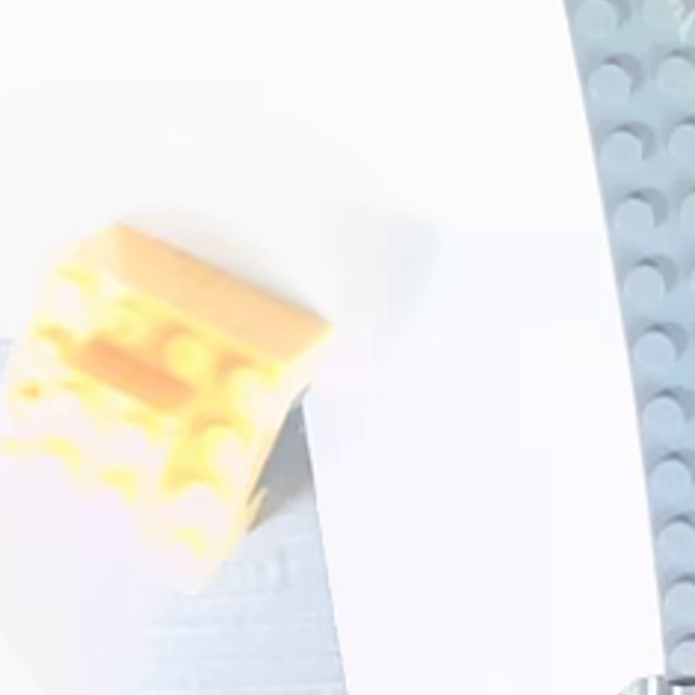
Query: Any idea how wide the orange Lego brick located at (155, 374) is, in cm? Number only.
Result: 3.2
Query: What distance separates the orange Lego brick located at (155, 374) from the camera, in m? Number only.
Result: 0.194
